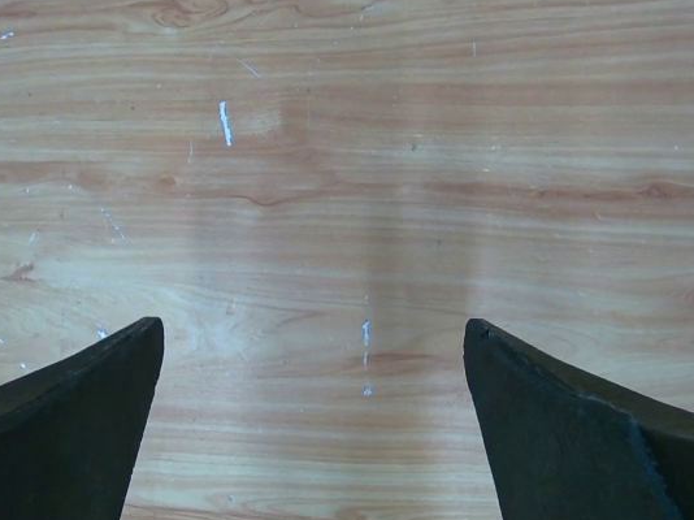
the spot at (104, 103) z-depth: 29.5 cm
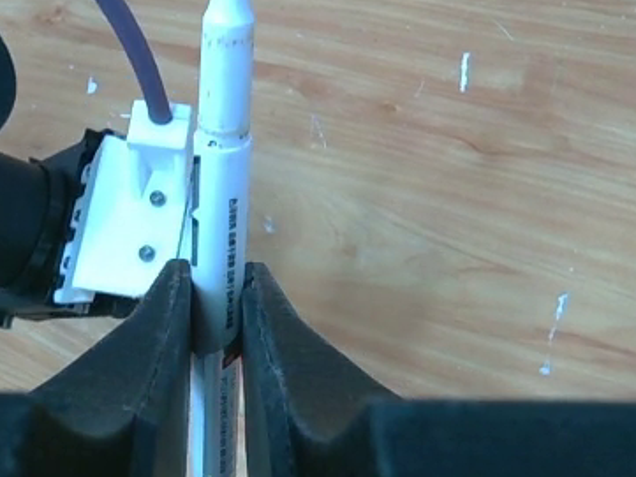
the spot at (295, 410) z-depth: 7.3 cm
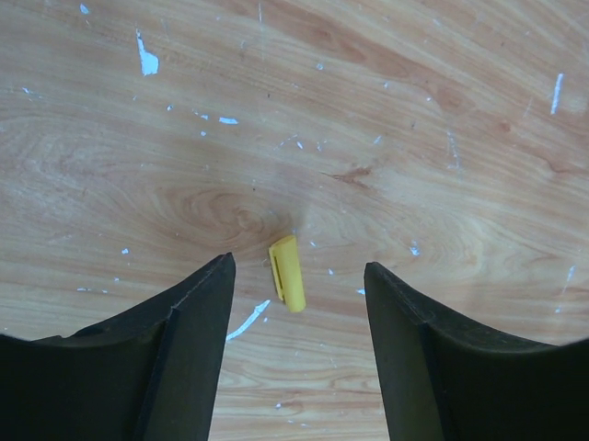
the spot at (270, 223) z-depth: 19.0 cm
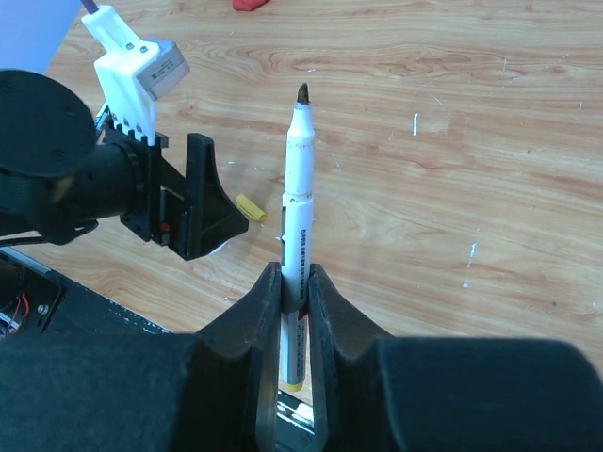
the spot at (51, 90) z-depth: 18.7 cm
